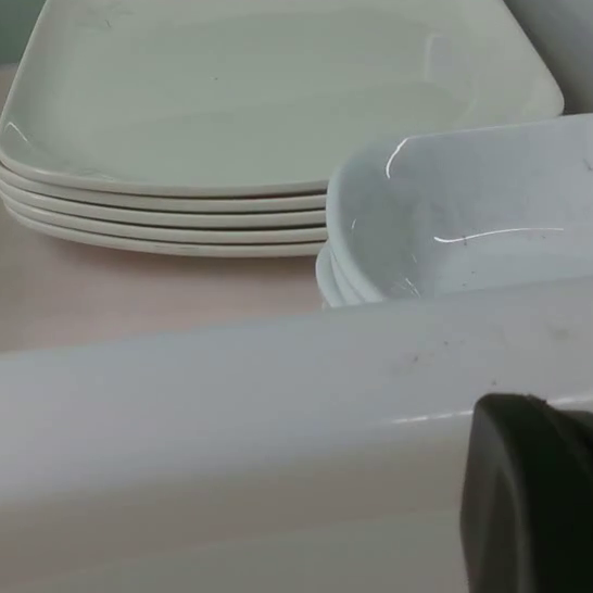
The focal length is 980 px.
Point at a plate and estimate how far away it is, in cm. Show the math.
Position in the image: (210, 78)
Edge pixels: (6, 101), (535, 50)
Span in pixels = sqrt((535 - 6)^2 + (101 - 50)^2) = 531 px
Physical span ≈ 24.6 cm
Distance from the camera = focal length * physical span / span in pixels = 980 * 24.6 / 531 = 45.4 cm
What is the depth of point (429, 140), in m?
0.317
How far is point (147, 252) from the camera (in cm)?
42.9
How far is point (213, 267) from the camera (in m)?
0.414
